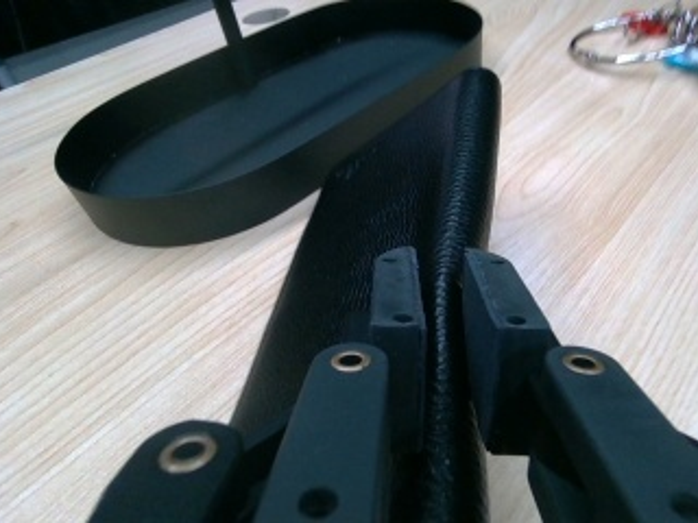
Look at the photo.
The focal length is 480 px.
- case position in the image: (411,186)
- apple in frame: No.
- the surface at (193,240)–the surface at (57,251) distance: 7.6 cm.
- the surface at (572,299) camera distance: 17.9 cm.
